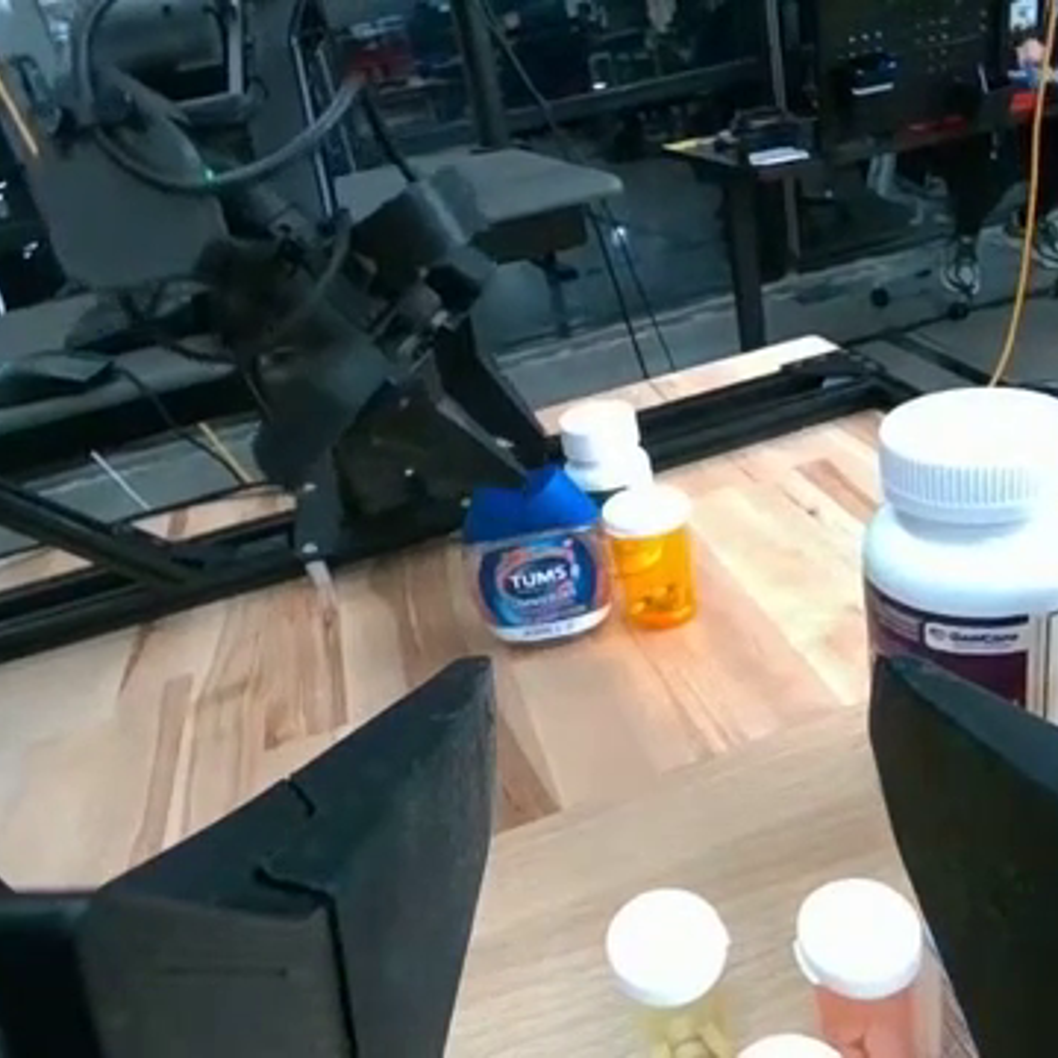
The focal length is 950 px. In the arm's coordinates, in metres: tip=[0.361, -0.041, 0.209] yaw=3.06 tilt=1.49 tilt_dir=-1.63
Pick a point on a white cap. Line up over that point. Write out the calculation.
White cap: at (980, 445)
Going straight down, the gripper lands: below the image
Error right in the image ~ 0.078 m
Error up in the image ~ 0.138 m
Image right, in the arm's axes = (cos(yaw), sin(yaw)) = (cos(3.06), sin(3.06)) = (-0.997, 0.082)
Image up, in the arm's axes = (-sin(yaw), cos(yaw)) = (-0.082, -0.997)
Move = error right * image right + error up * image up = 0.078 * (-0.997, 0.082) + 0.138 * (-0.082, -0.997) = (-0.089, -0.131) m
Goal = tip + move = (0.361, -0.041) + (-0.089, -0.131) = (0.272, -0.172) m
Length of the move = sqrt((-0.089)**2 + (-0.131)**2) = 0.158 m
Lined up already (within 0.02 m)? 0.158 >= 0.02, so no
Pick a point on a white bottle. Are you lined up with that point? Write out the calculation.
White bottle: at (980, 533)
Going straight down, the gripper lands: below the image
Error right in the image ~ 0.075 m
Error up in the image ~ 0.130 m
Image right, in the arm's axes = (cos(yaw), sin(yaw)) = (cos(3.06), sin(3.06)) = (-0.997, 0.082)
Image up, in the arm's axes = (-sin(yaw), cos(yaw)) = (-0.082, -0.997)
Move = error right * image right + error up * image up = 0.075 * (-0.997, 0.082) + 0.130 * (-0.082, -0.997) = (-0.085, -0.123) m
Goal = tip + move = (0.361, -0.041) + (-0.085, -0.123) = (0.276, -0.164) m
Length of the move = sqrt((-0.085)**2 + (-0.123)**2) = 0.150 m
Lined up (within 0.02 m)? 0.150 >= 0.02, so no
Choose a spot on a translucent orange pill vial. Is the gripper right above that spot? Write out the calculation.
Translucent orange pill vial: at (645, 512)
Going straight down, the gripper lands: below the image
Error right in the image ~ -0.019 m
Error up in the image ~ 0.350 m
Image right, in the arm's axes = (cos(yaw), sin(yaw)) = (cos(3.06), sin(3.06)) = (-0.997, 0.082)
Image up, in the arm's axes = (-sin(yaw), cos(yaw)) = (-0.082, -0.997)
Move = error right * image right + error up * image up = -0.019 * (-0.997, 0.082) + 0.350 * (-0.082, -0.997) = (-0.010, -0.351) m
Goal = tip + move = (0.361, -0.041) + (-0.010, -0.351) = (0.351, -0.392) m
Length of the move = sqrt((-0.010)**2 + (-0.351)**2) = 0.351 m
Lined up (within 0.02 m)? 0.351 >= 0.02, so no
